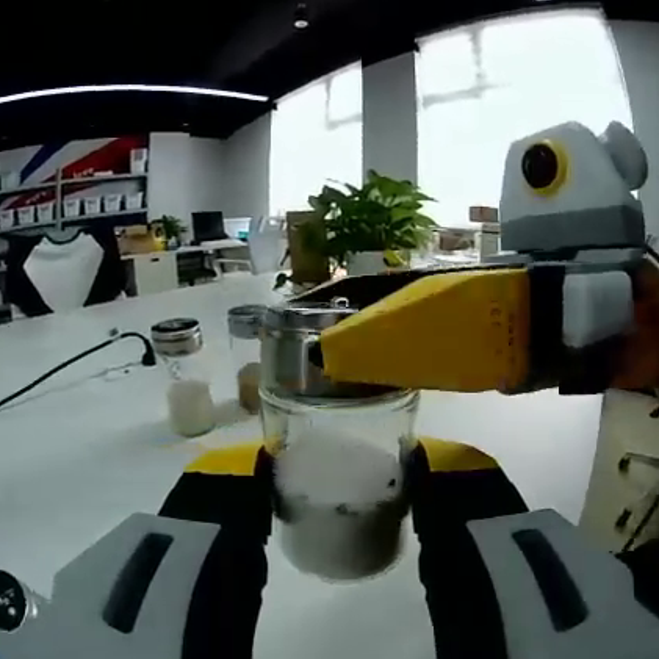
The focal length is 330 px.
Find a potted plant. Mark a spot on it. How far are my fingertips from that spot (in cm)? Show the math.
Where the fingertips would meet: at (337, 424), depth ≈ 12.4 cm
Potted plant: at (376, 223), depth ≈ 88.3 cm
Ahead = object depth - fingertip depth = 88.3 - 12.4 = 75.9 cm
Right of the fingertips ≈ 9.1 cm
Down from the fingertips ≈ -25.5 cm
Distance = √(ahead² + right² + down²) = √(75.9² + 9.1² + (-25.5)²) = 80.6 cm
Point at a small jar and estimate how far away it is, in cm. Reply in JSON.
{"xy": [179, 343], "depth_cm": 29.1}
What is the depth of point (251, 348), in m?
0.350
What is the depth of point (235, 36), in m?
2.331
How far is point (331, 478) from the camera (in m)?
0.077
